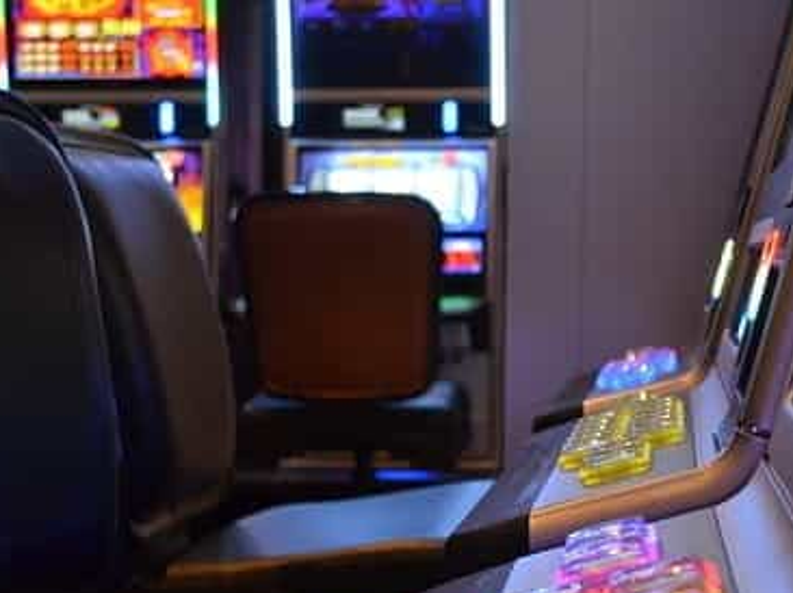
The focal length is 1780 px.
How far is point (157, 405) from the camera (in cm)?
177.9
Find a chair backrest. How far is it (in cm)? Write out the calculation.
Position in the image: (159, 334)
Opposite edges: (111, 135), (193, 516)
Size in pixels = sqrt((193 - 111)^2 + (516 - 135)^2) = 390 px
True size: about 40.1 cm
Distance from the camera = focal length * true size / size in pixels = 1780 * 40.1 / 390 = 183.0 cm
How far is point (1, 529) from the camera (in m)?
1.464
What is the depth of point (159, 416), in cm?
178.5
